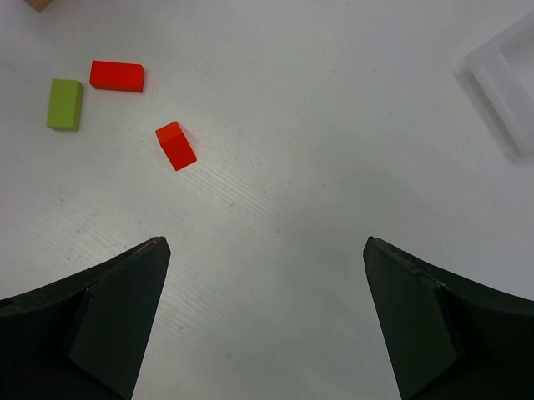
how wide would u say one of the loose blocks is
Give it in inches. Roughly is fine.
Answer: It's about 1 inch across.
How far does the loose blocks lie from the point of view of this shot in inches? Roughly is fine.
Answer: Estimated at 13 inches.
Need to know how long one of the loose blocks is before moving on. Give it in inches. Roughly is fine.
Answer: Estimated 2 inches.
